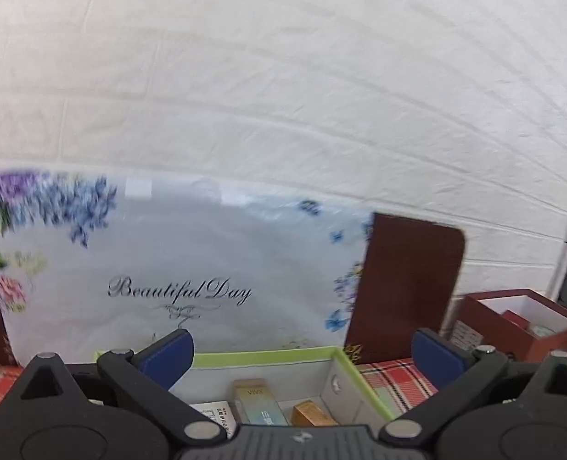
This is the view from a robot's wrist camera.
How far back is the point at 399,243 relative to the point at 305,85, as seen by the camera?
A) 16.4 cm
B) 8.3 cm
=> B
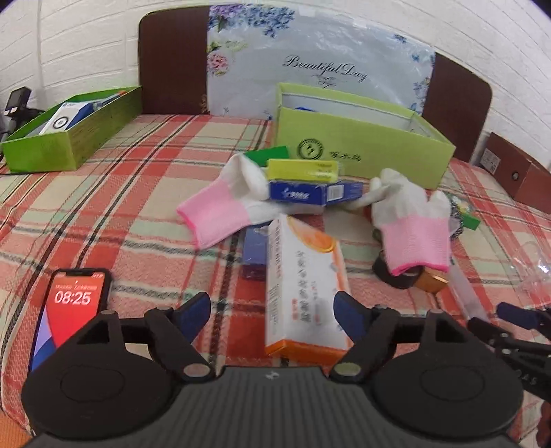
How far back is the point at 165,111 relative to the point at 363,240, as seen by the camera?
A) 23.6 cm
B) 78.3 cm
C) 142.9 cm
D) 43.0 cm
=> A
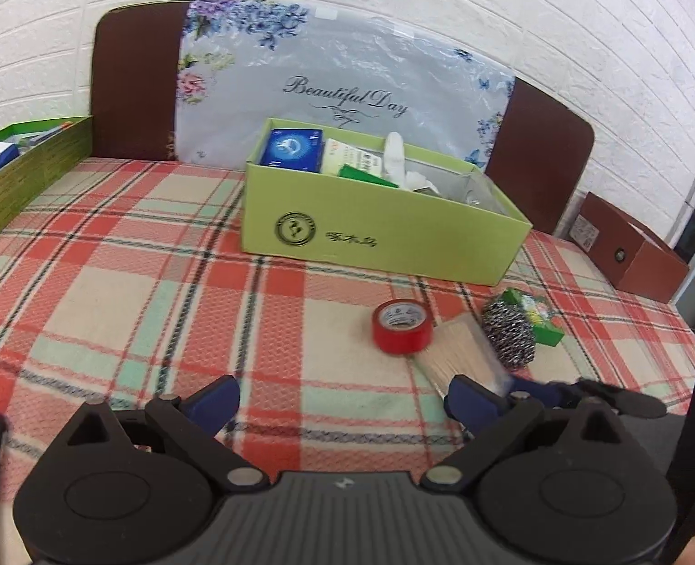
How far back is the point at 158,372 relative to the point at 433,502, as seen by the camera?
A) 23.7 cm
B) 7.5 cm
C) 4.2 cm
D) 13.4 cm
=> D
